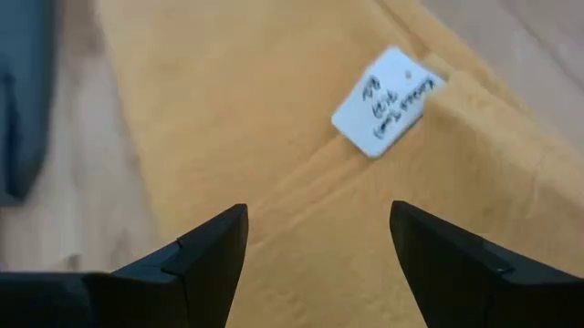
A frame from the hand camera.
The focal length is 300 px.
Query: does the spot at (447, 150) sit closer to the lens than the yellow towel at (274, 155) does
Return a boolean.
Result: true
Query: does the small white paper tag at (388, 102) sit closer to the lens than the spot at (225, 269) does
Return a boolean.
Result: false
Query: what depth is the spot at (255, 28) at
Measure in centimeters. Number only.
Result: 22
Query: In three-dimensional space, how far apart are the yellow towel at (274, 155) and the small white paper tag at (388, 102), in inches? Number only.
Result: 3
